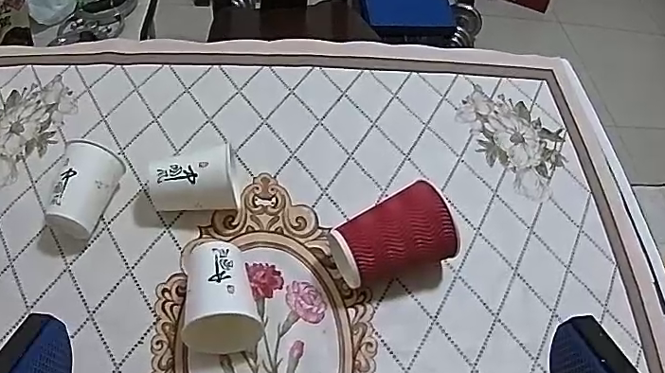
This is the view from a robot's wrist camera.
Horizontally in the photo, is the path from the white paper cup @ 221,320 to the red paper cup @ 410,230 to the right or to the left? right
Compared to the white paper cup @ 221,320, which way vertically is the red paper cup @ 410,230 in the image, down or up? up
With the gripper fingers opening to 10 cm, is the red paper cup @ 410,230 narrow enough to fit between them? yes
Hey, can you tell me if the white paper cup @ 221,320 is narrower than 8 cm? yes
